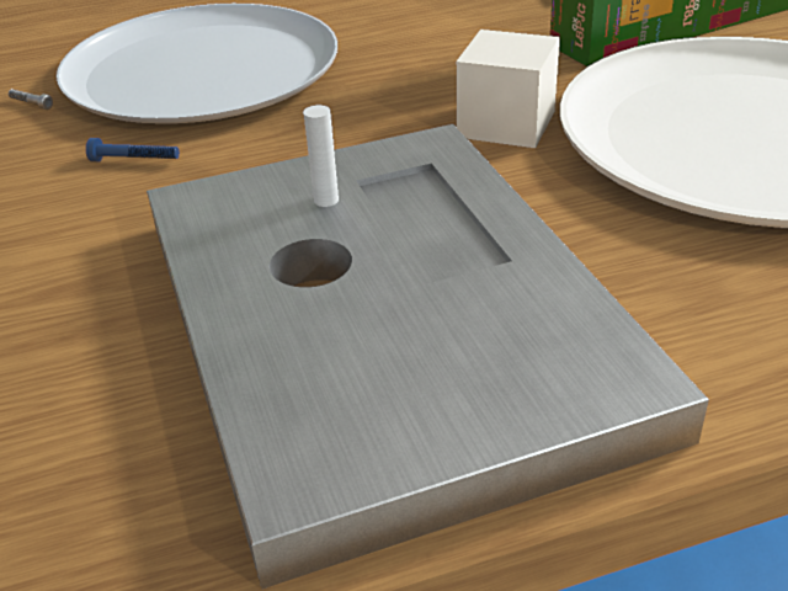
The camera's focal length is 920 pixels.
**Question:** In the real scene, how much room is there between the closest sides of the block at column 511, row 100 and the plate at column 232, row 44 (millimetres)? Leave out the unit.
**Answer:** 83

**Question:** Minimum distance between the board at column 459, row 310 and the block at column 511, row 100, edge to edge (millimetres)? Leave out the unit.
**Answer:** 22

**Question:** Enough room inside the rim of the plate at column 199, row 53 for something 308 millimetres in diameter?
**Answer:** No

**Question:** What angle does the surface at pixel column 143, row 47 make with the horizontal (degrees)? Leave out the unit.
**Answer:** 0

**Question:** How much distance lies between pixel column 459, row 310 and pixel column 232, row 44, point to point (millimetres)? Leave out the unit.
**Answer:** 301

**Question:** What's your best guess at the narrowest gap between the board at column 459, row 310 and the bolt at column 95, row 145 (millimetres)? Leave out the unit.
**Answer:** 50

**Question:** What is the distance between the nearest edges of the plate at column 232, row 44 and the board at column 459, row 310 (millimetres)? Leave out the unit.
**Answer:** 73

